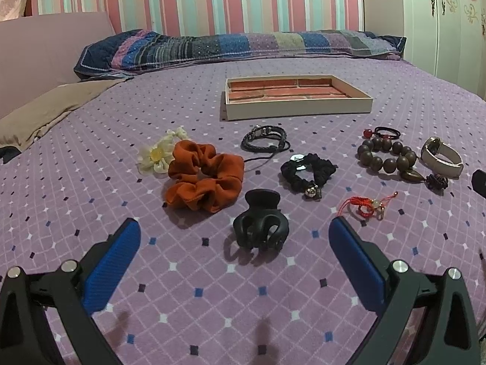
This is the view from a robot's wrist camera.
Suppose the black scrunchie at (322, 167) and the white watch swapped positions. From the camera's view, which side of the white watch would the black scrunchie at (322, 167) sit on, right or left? right
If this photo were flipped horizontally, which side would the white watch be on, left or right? left
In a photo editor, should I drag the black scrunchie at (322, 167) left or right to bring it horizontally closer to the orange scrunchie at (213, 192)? left
